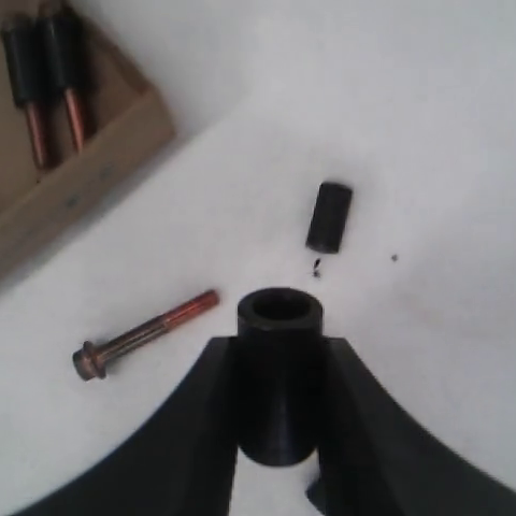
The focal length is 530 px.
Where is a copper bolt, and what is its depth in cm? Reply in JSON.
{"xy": [90, 360], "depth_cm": 27.5}
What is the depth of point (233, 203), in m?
0.332
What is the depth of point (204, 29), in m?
0.361
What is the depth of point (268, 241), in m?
0.326
